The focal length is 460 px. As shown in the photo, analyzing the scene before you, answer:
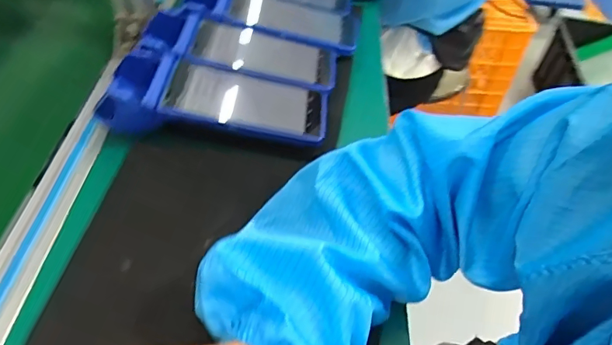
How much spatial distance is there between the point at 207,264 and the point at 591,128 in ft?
0.806

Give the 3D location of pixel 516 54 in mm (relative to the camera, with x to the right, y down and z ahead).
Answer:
(632, -353, 1385)

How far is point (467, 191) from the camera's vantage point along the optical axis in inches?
12.93

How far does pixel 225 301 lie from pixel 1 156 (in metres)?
0.703

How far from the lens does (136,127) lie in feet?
1.463

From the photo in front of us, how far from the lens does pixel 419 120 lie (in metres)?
0.372

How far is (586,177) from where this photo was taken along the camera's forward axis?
0.864ft

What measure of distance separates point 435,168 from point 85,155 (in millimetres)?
327

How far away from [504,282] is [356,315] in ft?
0.409

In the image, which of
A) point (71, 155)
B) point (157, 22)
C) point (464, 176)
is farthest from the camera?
point (157, 22)

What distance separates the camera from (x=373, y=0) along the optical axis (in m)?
0.696

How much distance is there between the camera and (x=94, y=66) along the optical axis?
758mm

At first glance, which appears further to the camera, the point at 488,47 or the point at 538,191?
the point at 488,47

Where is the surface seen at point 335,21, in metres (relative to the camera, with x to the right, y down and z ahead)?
(0.040, -0.200, 0.611)

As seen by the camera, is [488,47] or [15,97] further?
[488,47]

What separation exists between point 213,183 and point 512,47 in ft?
3.989

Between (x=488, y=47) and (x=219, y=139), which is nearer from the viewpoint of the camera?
(x=219, y=139)

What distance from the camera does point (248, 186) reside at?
1.542ft

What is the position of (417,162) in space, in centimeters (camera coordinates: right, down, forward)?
(8.5, -0.8, 35.1)

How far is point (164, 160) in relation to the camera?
45.4 centimetres

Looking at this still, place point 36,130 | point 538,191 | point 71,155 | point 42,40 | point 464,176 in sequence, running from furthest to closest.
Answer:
point 36,130
point 42,40
point 71,155
point 464,176
point 538,191

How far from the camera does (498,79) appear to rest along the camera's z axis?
1.452m

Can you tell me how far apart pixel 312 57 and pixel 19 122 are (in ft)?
1.820
